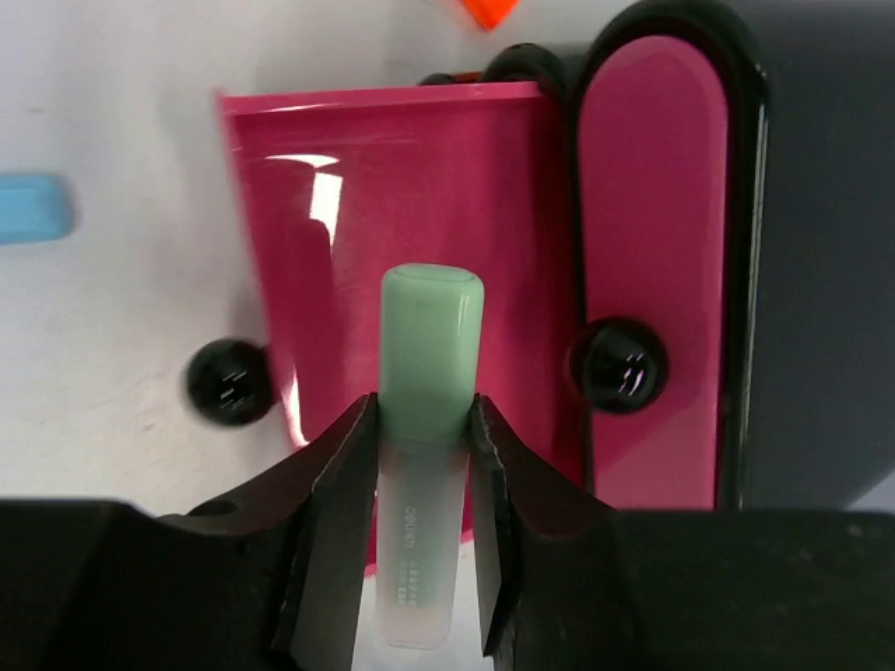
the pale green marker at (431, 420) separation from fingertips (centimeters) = 1.7
